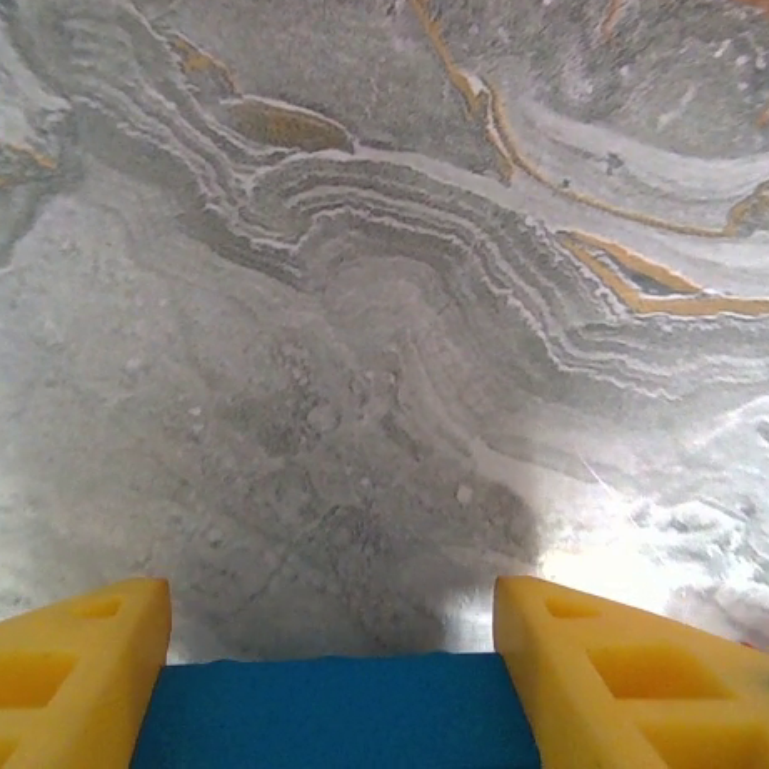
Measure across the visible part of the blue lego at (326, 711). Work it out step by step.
Real size ≈ 4.6 cm
Opposite edges: (149, 711), (522, 711)
Size in the image = 522 - 149 = 373 px
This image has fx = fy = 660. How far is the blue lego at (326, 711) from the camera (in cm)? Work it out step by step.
Distance from the camera = focal length · real size / size in the image = 660 · 4.6 / 373 = 8.1 cm
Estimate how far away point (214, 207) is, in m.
0.086
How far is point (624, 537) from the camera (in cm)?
9.9
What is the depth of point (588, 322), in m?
0.091
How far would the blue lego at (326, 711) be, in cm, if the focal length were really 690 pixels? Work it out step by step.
Distance from the camera = focal length · real size / size in the image = 690 · 4.6 / 373 = 8.5 cm
